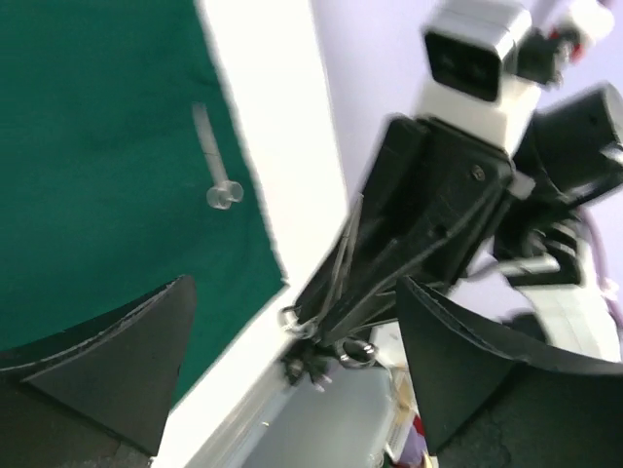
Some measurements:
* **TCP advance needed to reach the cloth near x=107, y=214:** 17.7 centimeters.
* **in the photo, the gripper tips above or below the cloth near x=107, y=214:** Below.
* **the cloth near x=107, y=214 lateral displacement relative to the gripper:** Left 20.1 centimeters.
